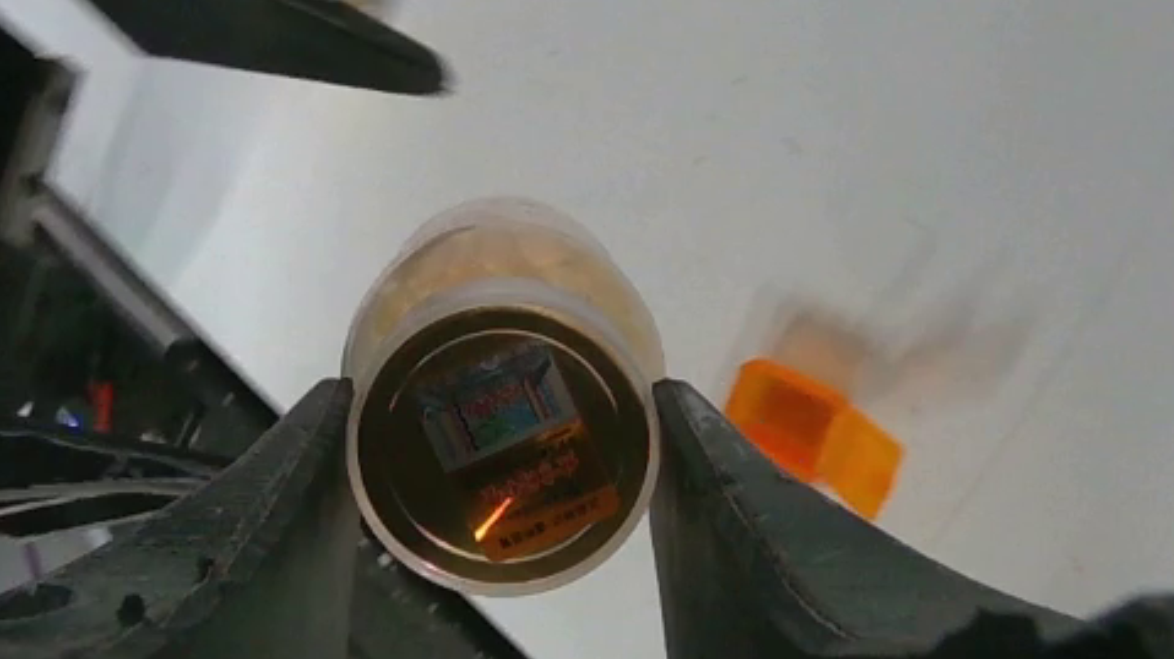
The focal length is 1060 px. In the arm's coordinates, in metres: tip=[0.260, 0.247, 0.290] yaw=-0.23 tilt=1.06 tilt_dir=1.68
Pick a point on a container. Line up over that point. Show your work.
Container: pixel (501, 341)
Where the gripper would land: (509, 392)
Gap right in the image ≈ 0.008 m
Gap up in the image ≈ 0.006 m
Image right, in the arm's axes = (cos(yaw), sin(yaw)) = (cos(-0.23), sin(-0.23)) = (0.974, -0.228)
Image up, in the arm's axes = (-sin(yaw), cos(yaw)) = (0.228, 0.974)
Move = gap right × image right + gap up × image up = 0.008 × (0.974, -0.228) + 0.006 × (0.228, 0.974) = (0.009, 0.004) m
Target = tip + move = (0.260, 0.247) + (0.009, 0.004) = (0.269, 0.251) m
Length of the move = √(0.009² + 0.004²) = 0.010 m
Lined up before moving (within 0.02 m)? 0.010 < 0.02, so yes
